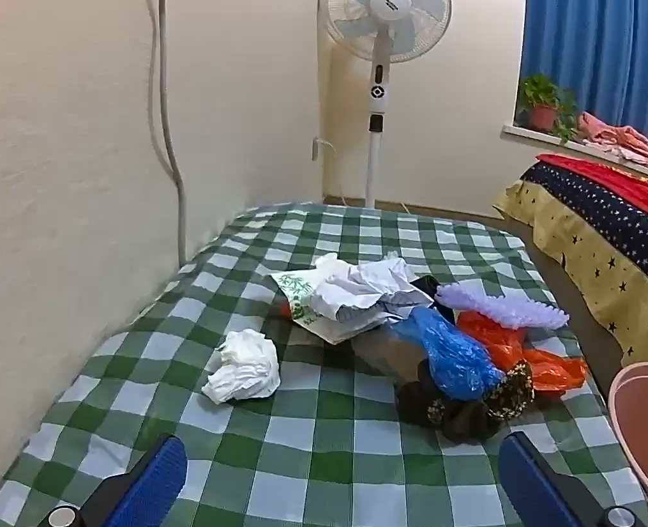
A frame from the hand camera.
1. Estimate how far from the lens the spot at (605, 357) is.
57.0 centimeters
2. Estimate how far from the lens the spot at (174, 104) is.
41.3 centimeters
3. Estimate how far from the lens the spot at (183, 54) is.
40.8 centimeters
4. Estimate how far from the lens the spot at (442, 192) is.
163.8 centimeters
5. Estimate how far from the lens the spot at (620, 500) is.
17.1 centimeters
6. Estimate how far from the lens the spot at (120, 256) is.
35.8 centimeters
